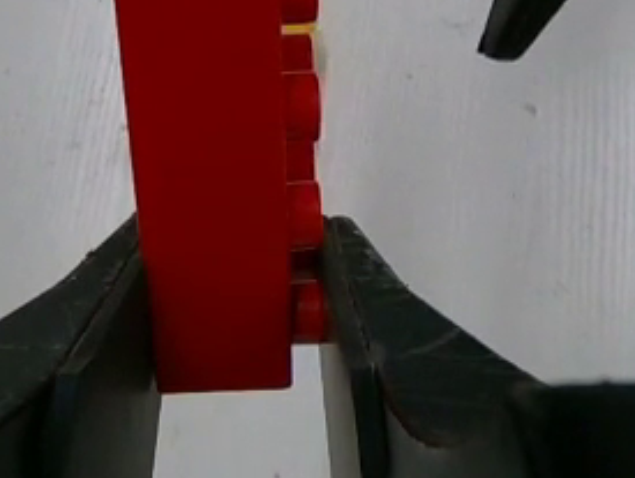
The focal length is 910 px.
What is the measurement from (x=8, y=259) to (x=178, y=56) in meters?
0.337

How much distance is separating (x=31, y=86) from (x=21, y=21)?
1.30 inches

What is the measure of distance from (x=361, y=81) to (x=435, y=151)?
0.048m

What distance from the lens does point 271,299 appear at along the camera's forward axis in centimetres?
12.3

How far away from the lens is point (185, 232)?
0.117 meters

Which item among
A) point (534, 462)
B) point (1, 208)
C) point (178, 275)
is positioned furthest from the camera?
point (1, 208)

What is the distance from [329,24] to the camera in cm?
43.3

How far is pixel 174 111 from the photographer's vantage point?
0.109 metres

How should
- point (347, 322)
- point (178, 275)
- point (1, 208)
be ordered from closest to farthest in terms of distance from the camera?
point (347, 322) → point (178, 275) → point (1, 208)

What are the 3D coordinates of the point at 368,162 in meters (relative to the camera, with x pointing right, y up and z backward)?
(0.024, 0.037, -0.429)

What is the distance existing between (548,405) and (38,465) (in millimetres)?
49

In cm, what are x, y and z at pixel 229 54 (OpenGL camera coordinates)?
(-1.0, 2.2, -10.6)

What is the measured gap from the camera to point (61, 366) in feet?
0.283

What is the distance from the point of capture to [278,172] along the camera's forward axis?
114mm

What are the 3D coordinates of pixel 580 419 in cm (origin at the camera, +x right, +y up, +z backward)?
(1.0, -0.6, -3.4)

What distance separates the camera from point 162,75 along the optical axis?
0.106 m

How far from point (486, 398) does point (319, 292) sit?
51 millimetres

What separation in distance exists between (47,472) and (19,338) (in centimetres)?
2.4

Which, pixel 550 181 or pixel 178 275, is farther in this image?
pixel 550 181

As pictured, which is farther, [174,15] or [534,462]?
[174,15]

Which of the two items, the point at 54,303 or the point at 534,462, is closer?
the point at 534,462

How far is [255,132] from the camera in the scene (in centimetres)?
11.1

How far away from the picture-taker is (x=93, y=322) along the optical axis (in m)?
0.098
